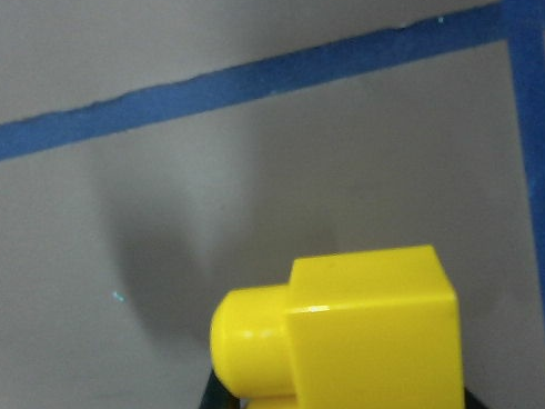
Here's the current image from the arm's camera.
What's the camera's distance to pixel column 239, row 167? Give it in cm. Round it. Just the number.
Answer:
15
Depth to pixel column 413, row 170, please. Give it in cm. Round it. Just the number.
Answer:
15
What's the distance from my viewpoint to pixel column 357, row 342? Give it in cm. Round it. Just the number.
Answer:
11
Along the viewing direction, how far away is pixel column 135, row 398? Give it in cm. Round it. Just the number.
Answer:
17
How far does pixel column 125, row 103 lie from the point of view of this shot? Give it in cm. Round it. Just the number.
Answer:
15
pixel column 404, row 339 further than 7 centimetres from cam
Answer:
Yes.
Depth of pixel column 367, row 318 from the viewer? Give it in cm. Round it. Just the number.
Answer:
10
